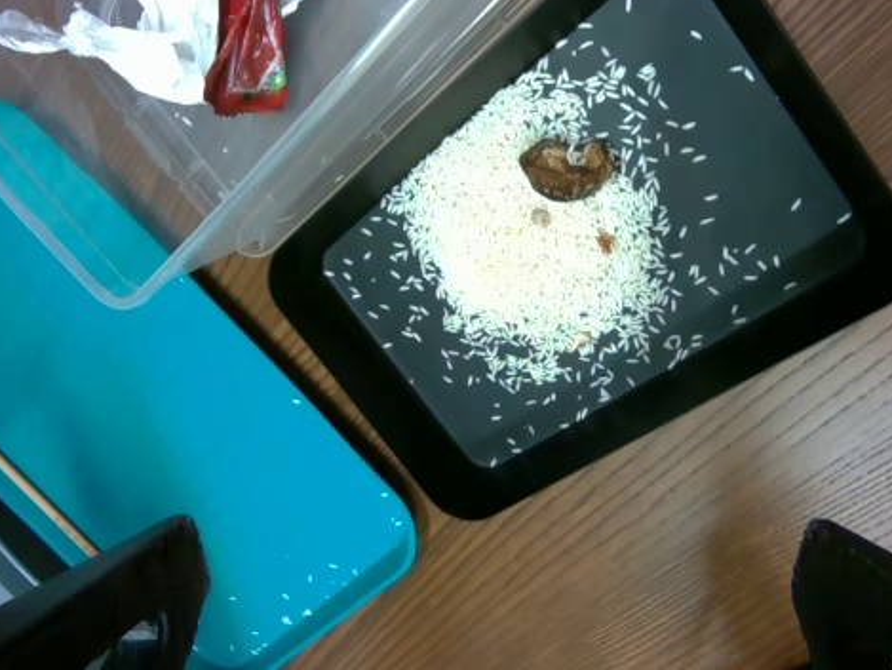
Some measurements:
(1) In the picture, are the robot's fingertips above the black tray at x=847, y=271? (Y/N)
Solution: N
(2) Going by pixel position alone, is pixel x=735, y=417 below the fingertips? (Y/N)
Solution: N
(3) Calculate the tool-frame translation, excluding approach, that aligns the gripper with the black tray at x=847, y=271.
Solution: right: 0.164 m and down: 0.026 m
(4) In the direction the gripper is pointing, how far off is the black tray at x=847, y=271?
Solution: about 0.203 m
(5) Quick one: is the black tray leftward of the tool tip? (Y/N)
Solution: N
